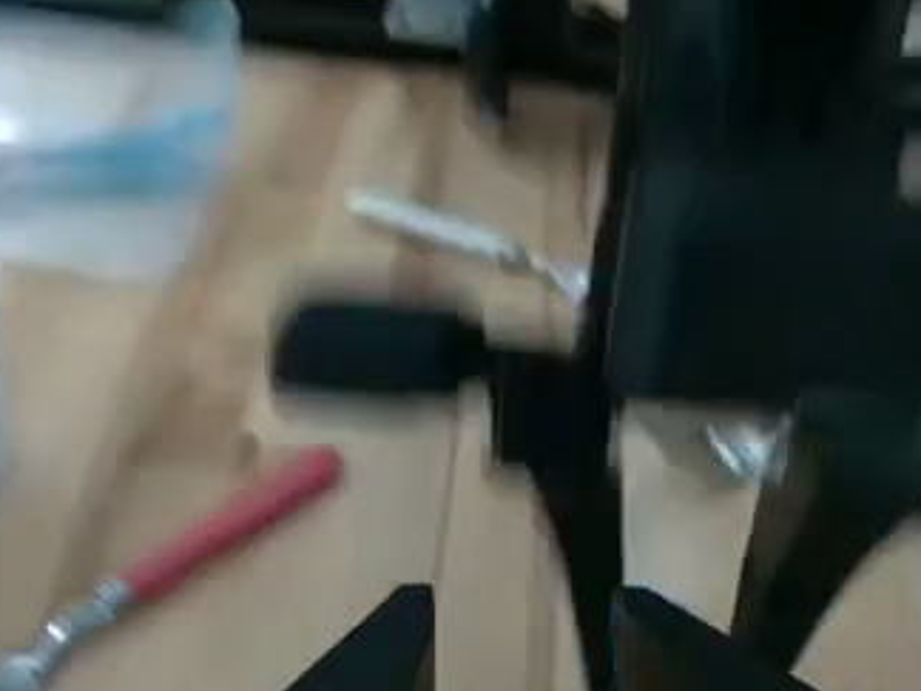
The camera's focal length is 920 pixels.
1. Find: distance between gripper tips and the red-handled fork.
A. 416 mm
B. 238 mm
B.
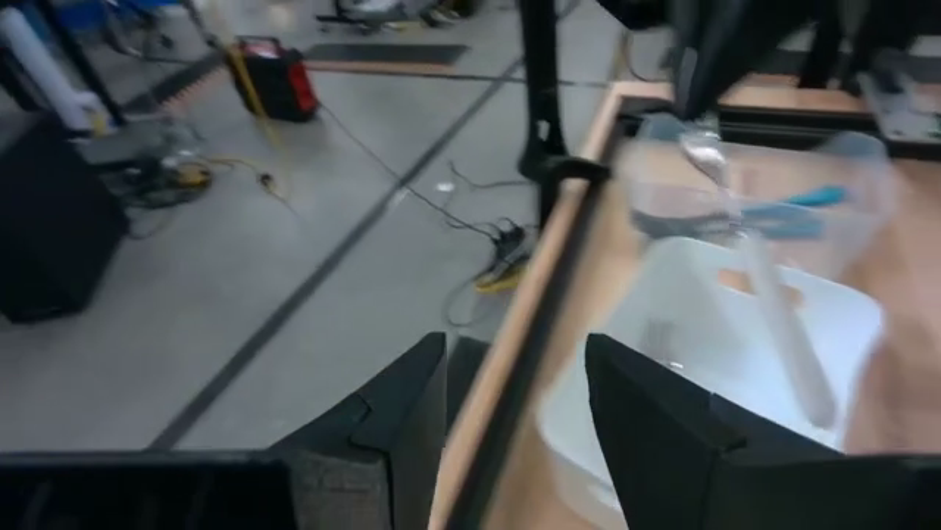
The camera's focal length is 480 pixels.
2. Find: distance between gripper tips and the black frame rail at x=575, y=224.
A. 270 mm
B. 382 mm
B.
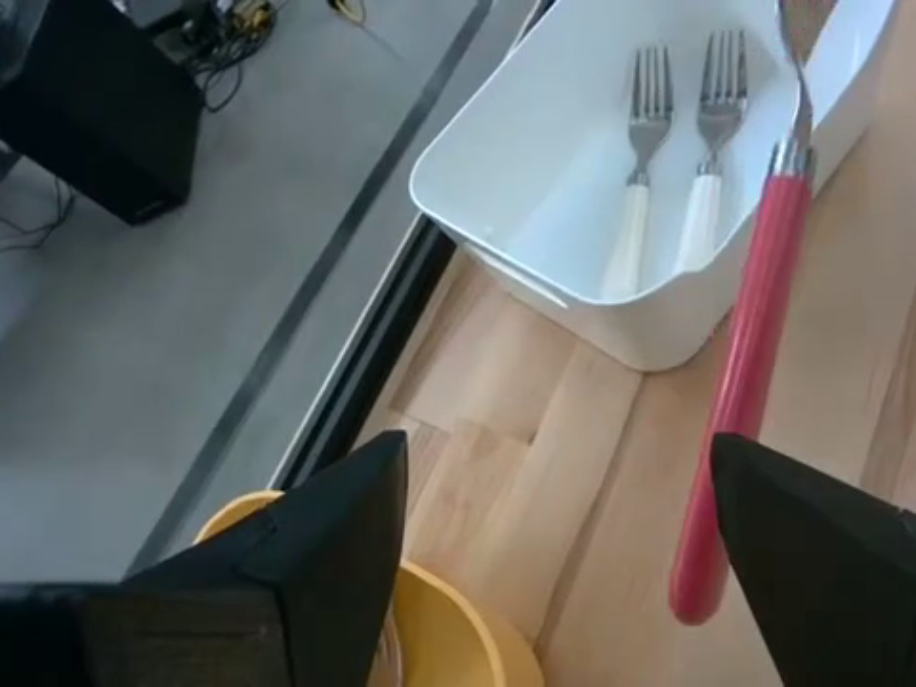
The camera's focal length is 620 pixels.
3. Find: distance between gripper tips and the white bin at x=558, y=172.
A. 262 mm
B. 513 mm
A.
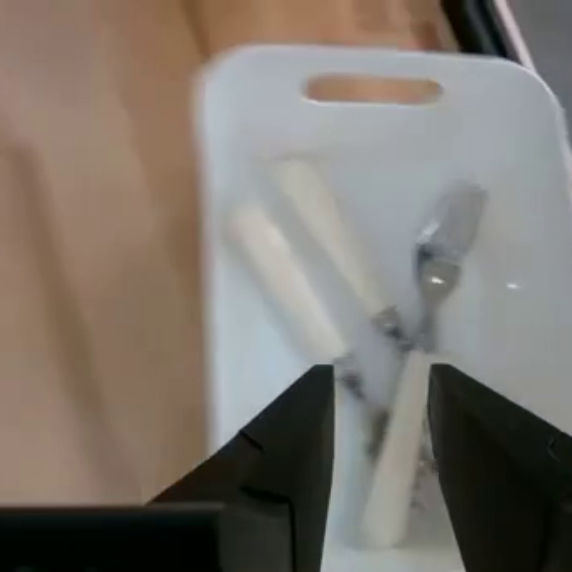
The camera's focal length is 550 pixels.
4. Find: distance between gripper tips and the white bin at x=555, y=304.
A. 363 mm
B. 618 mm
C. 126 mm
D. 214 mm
C.
